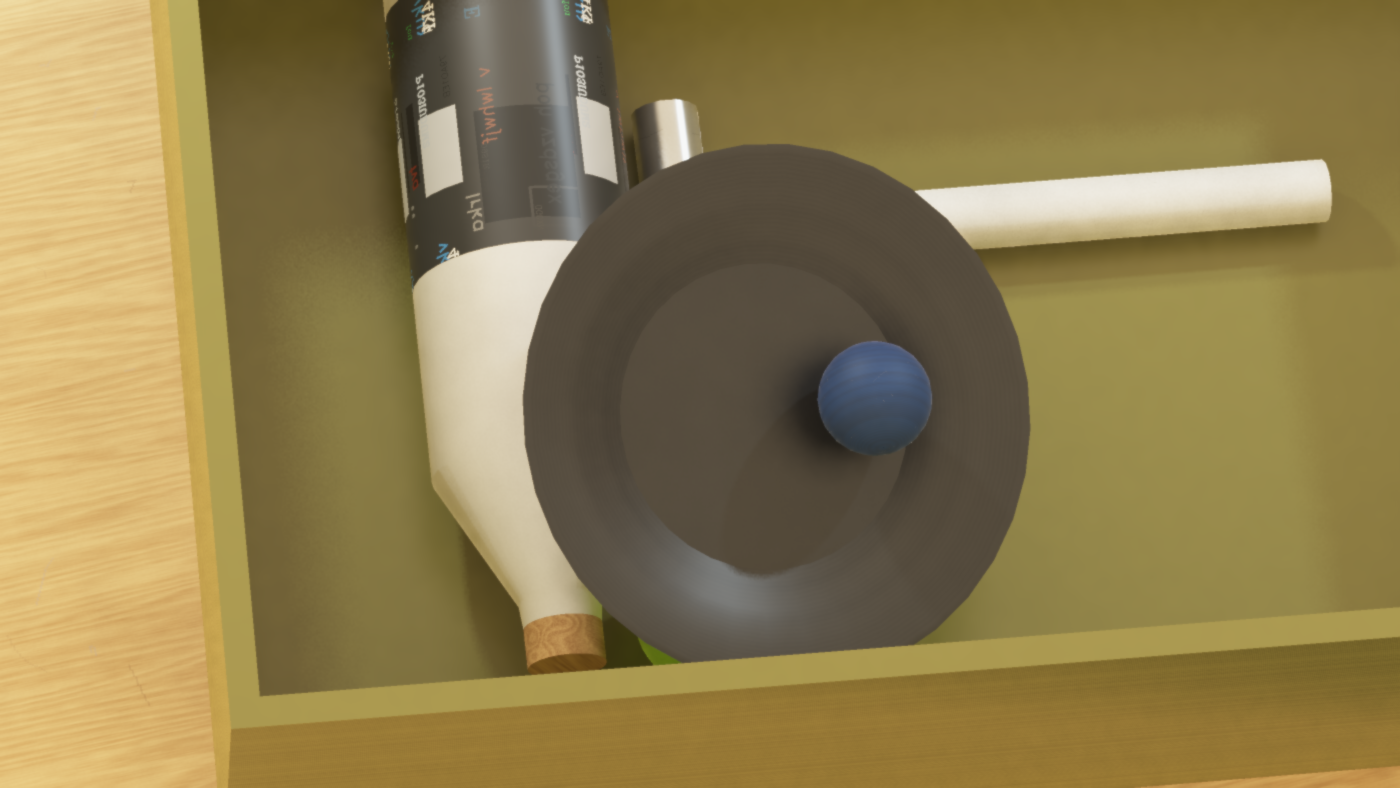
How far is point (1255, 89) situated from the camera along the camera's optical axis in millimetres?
2387

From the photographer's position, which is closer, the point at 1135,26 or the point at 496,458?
the point at 496,458

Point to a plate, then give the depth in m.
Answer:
(731, 427), 2.205 m

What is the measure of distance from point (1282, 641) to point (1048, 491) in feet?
0.692

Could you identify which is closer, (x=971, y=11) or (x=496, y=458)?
(x=496, y=458)

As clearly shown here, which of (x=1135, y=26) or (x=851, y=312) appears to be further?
(x=1135, y=26)

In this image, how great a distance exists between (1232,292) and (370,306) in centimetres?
34.5

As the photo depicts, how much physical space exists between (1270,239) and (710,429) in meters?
0.287

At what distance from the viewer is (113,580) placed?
2272mm

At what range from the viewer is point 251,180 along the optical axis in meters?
2.333

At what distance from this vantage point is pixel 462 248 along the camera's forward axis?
224.5cm

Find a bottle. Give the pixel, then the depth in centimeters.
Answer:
(493, 256), 223.9 centimeters

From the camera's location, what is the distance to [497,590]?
2282mm

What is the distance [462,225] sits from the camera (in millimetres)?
2248

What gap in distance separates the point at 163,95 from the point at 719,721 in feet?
1.150

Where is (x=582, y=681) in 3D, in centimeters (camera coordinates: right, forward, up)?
(-4.2, 209.6, -10.2)

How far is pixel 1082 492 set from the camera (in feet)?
7.606

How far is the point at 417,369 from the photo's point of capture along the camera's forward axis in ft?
7.582

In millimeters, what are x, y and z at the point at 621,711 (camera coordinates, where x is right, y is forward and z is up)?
(-28, 2111, -114)
